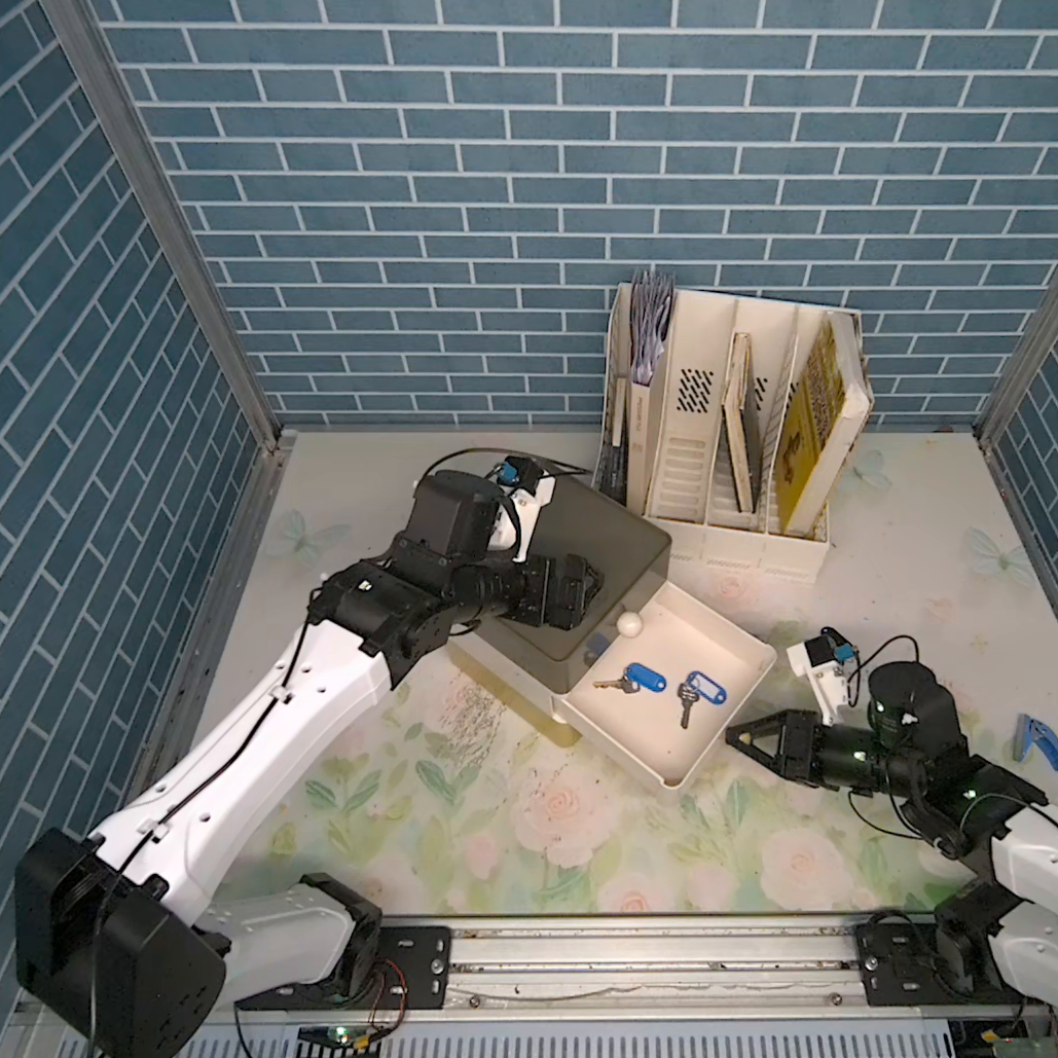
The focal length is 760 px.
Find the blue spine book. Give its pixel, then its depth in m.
(648, 342), 0.901 m
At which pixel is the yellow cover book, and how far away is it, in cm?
(825, 373), 97.4 cm
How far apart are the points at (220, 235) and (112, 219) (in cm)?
13.8
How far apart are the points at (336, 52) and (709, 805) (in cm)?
93.9
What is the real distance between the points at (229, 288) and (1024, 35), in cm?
103.3
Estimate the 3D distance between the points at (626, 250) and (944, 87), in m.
0.414
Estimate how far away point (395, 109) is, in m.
0.880
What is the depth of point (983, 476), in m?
1.195
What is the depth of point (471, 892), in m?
0.802
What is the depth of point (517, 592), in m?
0.673
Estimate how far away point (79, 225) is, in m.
0.828
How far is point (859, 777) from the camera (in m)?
0.704
